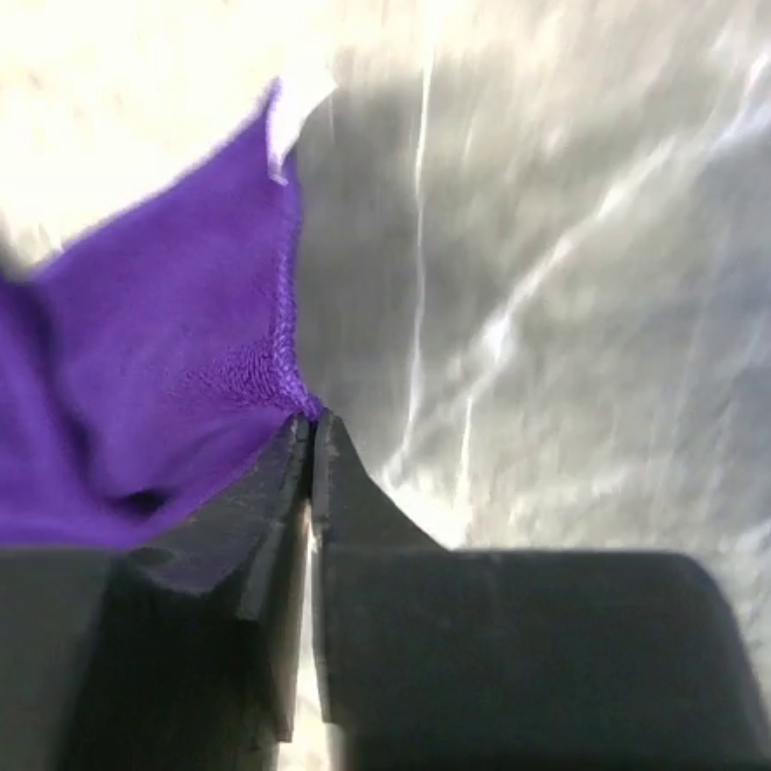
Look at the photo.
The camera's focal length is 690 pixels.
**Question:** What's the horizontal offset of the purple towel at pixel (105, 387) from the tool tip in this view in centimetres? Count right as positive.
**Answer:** -8.3

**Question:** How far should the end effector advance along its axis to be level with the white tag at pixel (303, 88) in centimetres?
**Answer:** 13.7

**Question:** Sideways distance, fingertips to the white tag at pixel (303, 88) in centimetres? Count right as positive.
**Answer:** -0.8

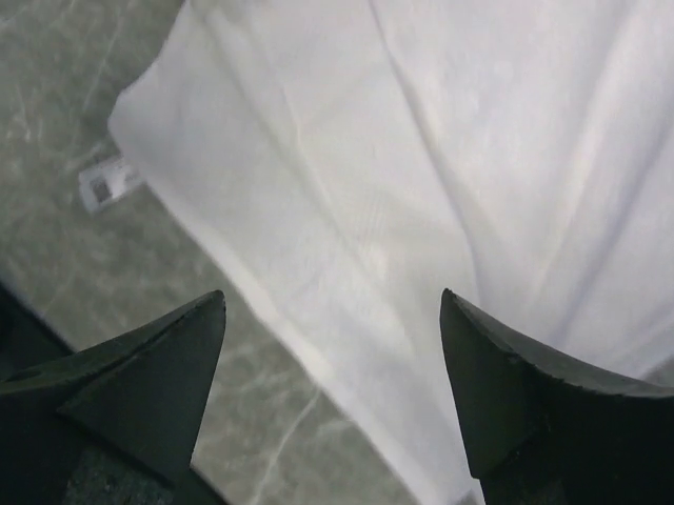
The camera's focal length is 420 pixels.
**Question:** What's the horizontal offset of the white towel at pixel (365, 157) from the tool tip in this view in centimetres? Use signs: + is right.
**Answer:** 1.8

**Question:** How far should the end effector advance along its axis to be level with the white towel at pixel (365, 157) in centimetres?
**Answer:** 15.1

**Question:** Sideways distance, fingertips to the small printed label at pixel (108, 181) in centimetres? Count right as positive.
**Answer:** -18.6

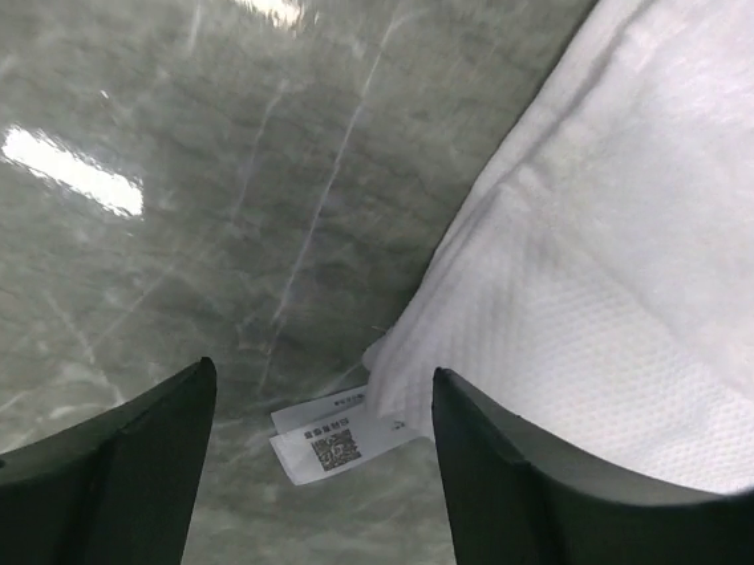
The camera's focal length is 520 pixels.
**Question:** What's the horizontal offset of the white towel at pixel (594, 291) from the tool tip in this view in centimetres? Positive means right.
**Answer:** 9.3

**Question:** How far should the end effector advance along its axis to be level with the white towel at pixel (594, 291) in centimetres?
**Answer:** 4.2

